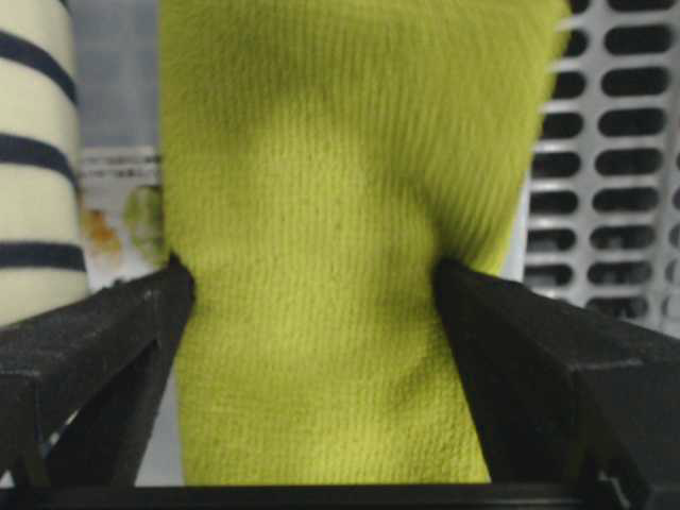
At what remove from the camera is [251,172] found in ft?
0.516

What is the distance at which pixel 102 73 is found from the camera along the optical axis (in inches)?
6.25

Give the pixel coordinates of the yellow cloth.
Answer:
[328, 243]

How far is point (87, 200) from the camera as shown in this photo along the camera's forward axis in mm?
165

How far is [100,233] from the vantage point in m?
0.167

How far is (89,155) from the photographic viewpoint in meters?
0.163

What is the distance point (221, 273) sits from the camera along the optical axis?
0.160 metres

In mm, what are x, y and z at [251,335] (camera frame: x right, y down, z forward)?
(-18, 20, 163)

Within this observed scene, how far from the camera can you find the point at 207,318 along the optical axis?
6.40 inches

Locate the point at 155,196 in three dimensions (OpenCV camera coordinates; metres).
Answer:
(-0.042, -0.013, 0.164)

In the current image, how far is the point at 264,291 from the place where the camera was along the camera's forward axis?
161mm
